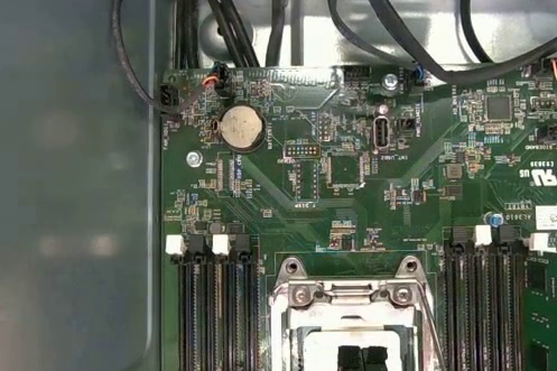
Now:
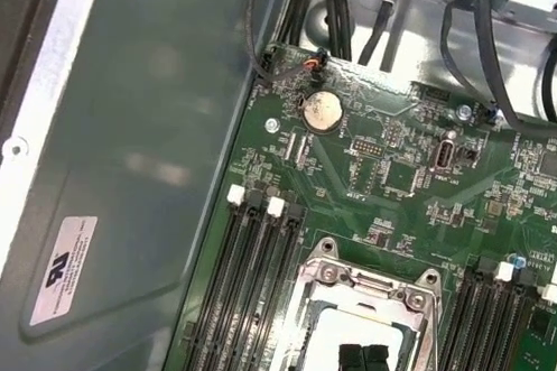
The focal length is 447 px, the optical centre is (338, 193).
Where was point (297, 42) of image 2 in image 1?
[197, 63]
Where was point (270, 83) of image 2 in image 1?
[179, 115]
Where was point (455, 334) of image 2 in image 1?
[454, 316]
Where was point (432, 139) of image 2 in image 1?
[365, 120]
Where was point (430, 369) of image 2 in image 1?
[439, 361]
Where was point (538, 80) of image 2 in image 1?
[458, 24]
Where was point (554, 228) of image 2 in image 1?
[521, 172]
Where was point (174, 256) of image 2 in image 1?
[126, 332]
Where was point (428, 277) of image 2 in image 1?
[407, 265]
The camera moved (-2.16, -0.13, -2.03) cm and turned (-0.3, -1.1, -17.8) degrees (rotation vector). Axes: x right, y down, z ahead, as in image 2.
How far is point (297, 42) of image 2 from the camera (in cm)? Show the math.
Match in image 1: (197, 63)
Lens distortion: small
Corrected for the turn = (197, 63) rotated by (0.3, 1.1, 17.8) degrees = (253, 26)
Shift in x = 253 - 297 = -44 px
Pixels from centre = 253 - 338 = -85 px
Depth = (focal length * move right - pixels from centre * move ahead) / shift = (447 * (-2.16) - (-85) * (-2.03)) / (-44) = (-965.52 - 172.55) / (-44) = -1138.07 / (-44) = 25.9 cm
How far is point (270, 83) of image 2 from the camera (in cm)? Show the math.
Match in image 1: (179, 115)
Lens distortion: small
Corrected for the turn = (179, 115) rotated by (0.3, 1.1, 17.8) degrees = (220, 70)
Shift in x = 220 - 270 = -50 px
Pixels from centre = 220 - 338 = -118 px
Depth = (focal length * move right - pixels from centre * move ahead) / shift = (447 * (-2.16) - (-118) * (-2.03)) / (-50) = (-965.52 - 239.54) / (-50) = -1205.06 / (-50) = 24.1 cm
